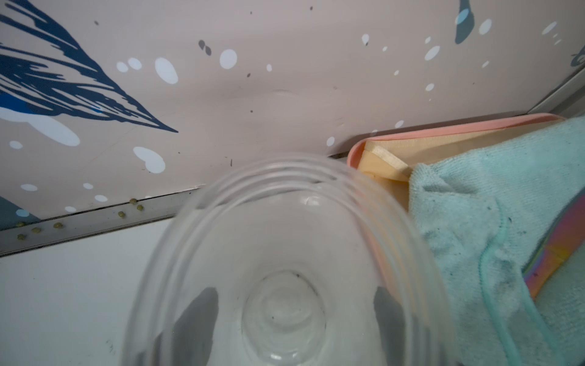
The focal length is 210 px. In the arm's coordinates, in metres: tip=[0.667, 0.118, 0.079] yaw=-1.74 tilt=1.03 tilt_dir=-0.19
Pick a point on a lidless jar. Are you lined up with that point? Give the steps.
Lidless jar: pixel (285, 269)
Where the gripper would land if lowered vertically: (291, 306)
Gap right in the image ~ -0.005 m
Gap up in the image ~ 0.023 m
Image right, in the arm's axes = (cos(yaw), sin(yaw)) = (cos(-1.74), sin(-1.74)) = (-0.168, -0.986)
Image up, in the arm's axes = (-sin(yaw), cos(yaw)) = (0.986, -0.168)
Move = gap right * image right + gap up * image up = -0.005 * (-0.168, -0.986) + 0.023 * (0.986, -0.168) = (0.024, 0.001) m
New position = tip + move = (0.667, 0.118) + (0.024, 0.001) = (0.691, 0.119) m
Distance to move = sqrt(0.024**2 + 0.001**2) = 0.024 m
Lined up (within 0.02 m)? 0.024 >= 0.02, so no
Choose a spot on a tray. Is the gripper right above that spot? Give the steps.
Tray: pixel (451, 130)
Where the gripper would land if lowered vertically: (291, 306)
Gap right in the image ~ 0.159 m
Gap up in the image ~ 0.144 m
Image right, in the arm's axes = (cos(yaw), sin(yaw)) = (cos(-1.74), sin(-1.74)) = (-0.168, -0.986)
Image up, in the arm's axes = (-sin(yaw), cos(yaw)) = (0.986, -0.168)
Move = gap right * image right + gap up * image up = 0.159 * (-0.168, -0.986) + 0.144 * (0.986, -0.168) = (0.115, -0.181) m
New position = tip + move = (0.667, 0.118) + (0.115, -0.181) = (0.782, -0.063) m
Distance to move = sqrt(0.115**2 + (-0.181)**2) = 0.214 m
Lined up (within 0.02 m)? 0.214 >= 0.02, so no
